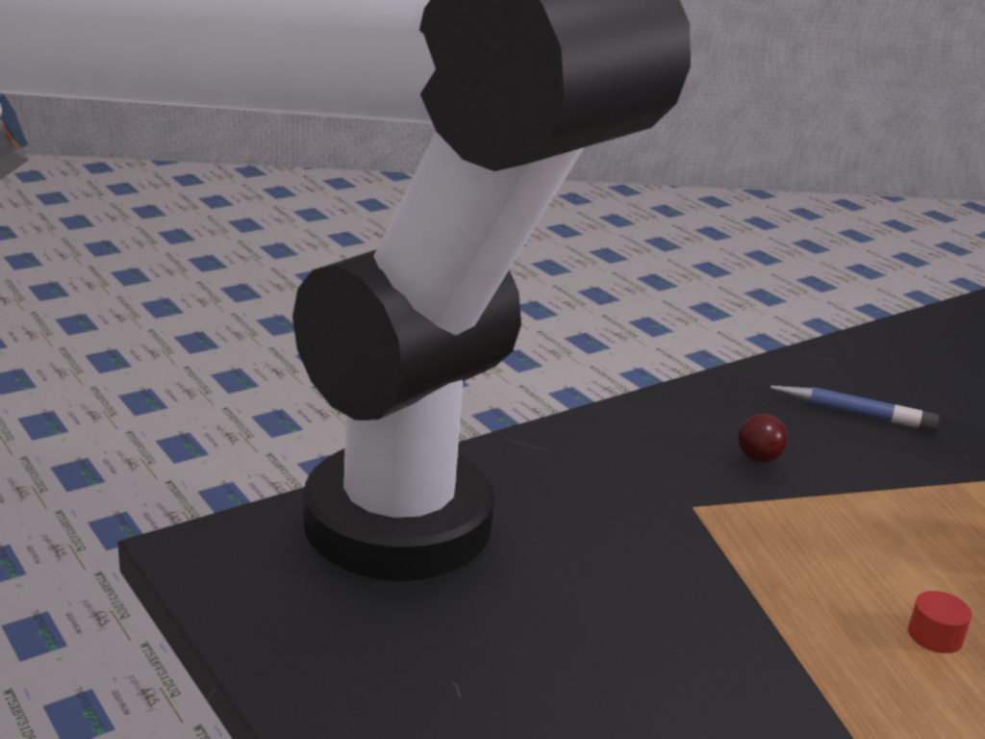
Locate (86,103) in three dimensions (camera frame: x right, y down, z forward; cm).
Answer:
(-111.8, -73.2, 338.5)

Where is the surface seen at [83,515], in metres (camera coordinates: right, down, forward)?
(-0.650, 0.231, 1.954)

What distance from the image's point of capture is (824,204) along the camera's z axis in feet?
11.745

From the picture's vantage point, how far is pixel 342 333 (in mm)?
768

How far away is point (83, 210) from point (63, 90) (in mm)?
2472

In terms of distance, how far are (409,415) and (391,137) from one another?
9.160 feet

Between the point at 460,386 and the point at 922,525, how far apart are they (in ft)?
1.261

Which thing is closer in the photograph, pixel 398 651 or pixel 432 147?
pixel 432 147

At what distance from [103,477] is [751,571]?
1447mm

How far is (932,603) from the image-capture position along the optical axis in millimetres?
811

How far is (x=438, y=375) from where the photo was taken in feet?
2.539

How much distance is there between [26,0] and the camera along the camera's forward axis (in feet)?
2.416

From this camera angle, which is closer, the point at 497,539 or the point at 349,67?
the point at 349,67

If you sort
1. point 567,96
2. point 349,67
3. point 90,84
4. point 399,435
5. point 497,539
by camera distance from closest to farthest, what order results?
point 567,96 → point 349,67 → point 90,84 → point 399,435 → point 497,539

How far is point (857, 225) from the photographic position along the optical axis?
3.440m

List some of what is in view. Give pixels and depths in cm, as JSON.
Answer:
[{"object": "marker", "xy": [864, 407], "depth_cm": 107.7}]

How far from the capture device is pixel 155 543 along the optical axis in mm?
845

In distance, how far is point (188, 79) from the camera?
710 mm
